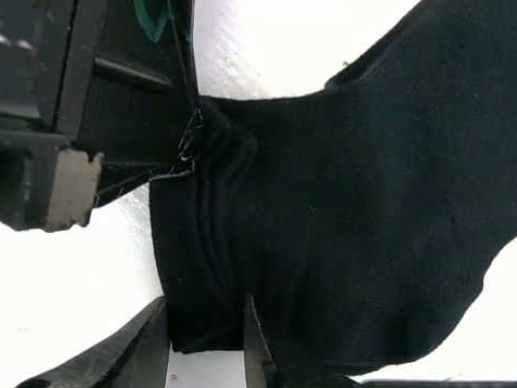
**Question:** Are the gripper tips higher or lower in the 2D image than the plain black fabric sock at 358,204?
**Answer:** In the 2D image, the gripper tips appear lower than the plain black fabric sock at 358,204.

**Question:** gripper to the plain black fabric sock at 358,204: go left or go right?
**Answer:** Right, I think.

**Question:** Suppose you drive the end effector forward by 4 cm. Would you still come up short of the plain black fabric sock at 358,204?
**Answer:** no

